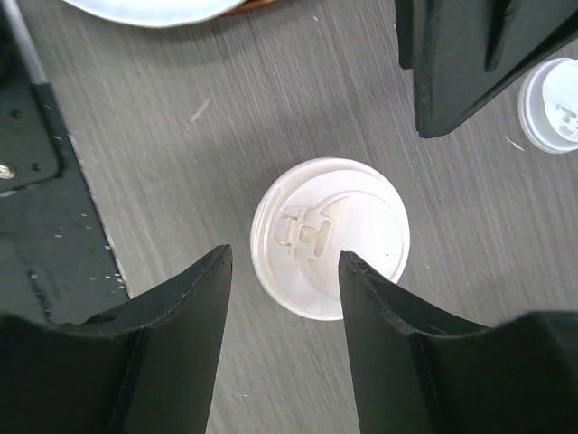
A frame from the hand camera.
the lidded cup @ <330, 226> depth (from camera): 18.0 cm
range to the spot at pixel <347, 61>: 30.4 cm
distance from the spot at pixel <347, 61> to the lidded cup @ <330, 226>: 18.9 cm
the spot at pixel <551, 207> distance to camera: 34.7 cm
the spot at pixel <554, 388> depth from viewpoint: 3.4 cm
distance from the spot at pixel <554, 388> to the spot at pixel <362, 174>: 15.5 cm
